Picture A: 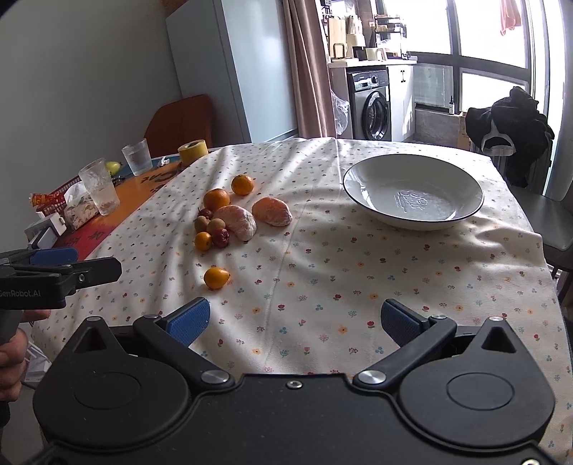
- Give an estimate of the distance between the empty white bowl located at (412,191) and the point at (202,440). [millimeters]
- 416 mm
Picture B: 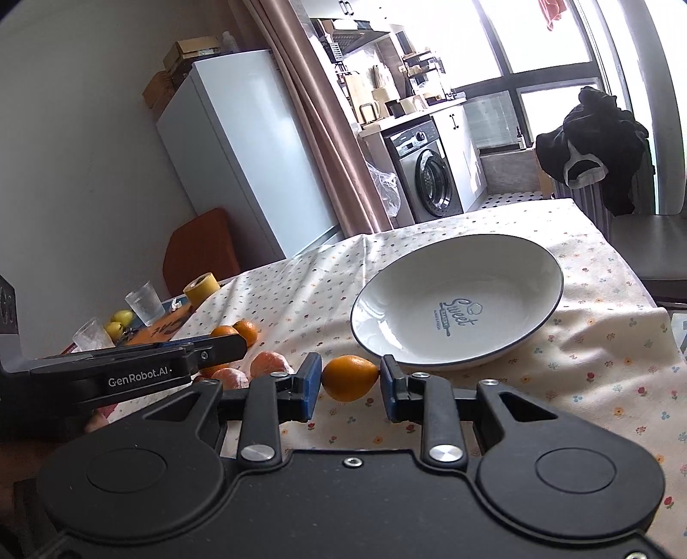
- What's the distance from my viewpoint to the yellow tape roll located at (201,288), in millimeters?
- 646 mm
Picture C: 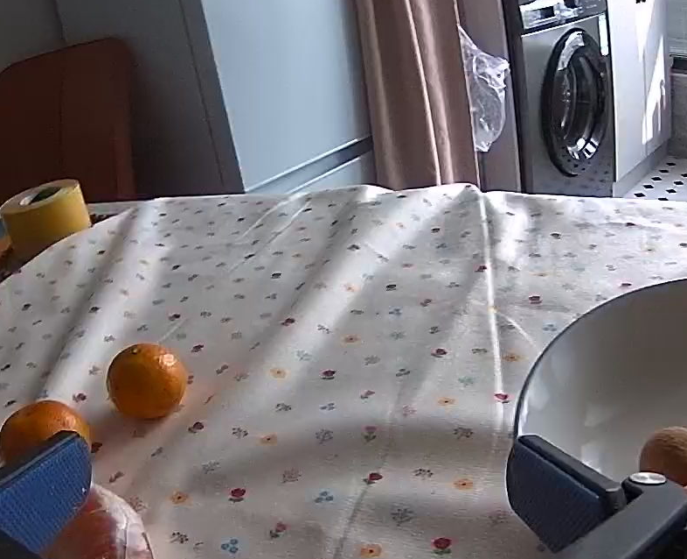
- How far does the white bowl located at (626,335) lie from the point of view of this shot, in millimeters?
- 264 mm
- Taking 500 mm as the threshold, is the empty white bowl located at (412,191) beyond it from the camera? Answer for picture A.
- no
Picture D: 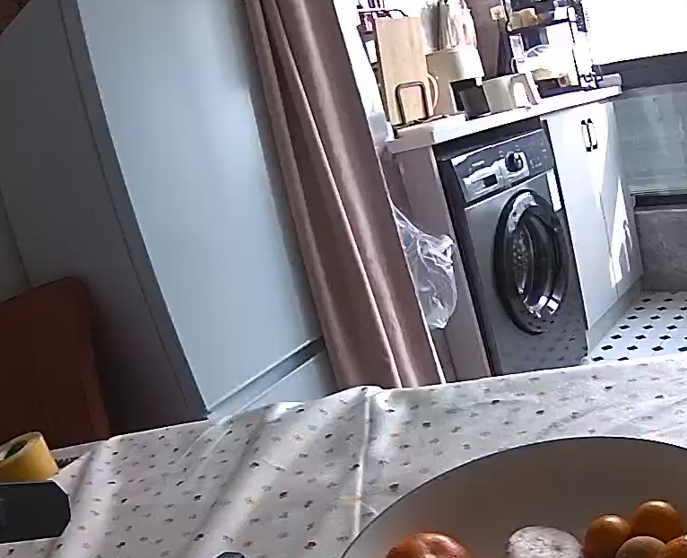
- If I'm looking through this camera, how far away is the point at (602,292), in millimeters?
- 2337 mm
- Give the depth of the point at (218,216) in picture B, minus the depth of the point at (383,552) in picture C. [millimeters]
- 987 mm
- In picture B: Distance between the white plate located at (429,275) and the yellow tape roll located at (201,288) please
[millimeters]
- 504 mm
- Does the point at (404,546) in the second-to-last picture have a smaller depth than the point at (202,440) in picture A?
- no
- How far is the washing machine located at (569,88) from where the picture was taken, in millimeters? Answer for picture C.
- 1738 mm
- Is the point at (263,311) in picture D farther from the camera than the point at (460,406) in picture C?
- yes
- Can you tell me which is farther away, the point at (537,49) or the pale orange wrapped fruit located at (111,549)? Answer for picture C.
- the point at (537,49)
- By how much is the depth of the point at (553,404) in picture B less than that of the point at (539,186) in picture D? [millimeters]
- 1837 mm
